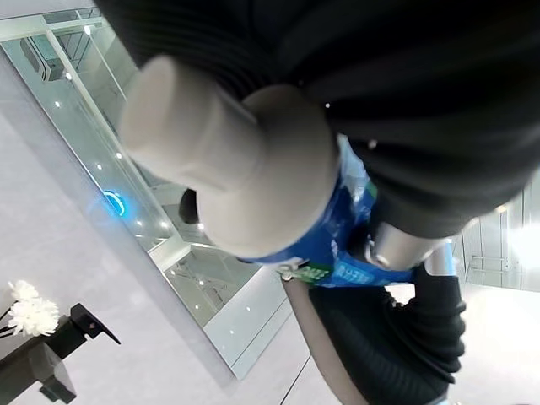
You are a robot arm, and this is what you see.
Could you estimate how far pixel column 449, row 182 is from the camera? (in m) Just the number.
0.055

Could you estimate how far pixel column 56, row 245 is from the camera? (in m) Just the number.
0.410

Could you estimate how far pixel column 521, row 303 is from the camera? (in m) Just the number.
1.093

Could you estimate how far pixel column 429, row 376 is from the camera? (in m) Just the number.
0.131

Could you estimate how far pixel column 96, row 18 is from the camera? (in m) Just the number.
0.444

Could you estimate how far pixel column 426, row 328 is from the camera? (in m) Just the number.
0.130

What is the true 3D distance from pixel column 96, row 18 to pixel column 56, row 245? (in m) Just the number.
0.384

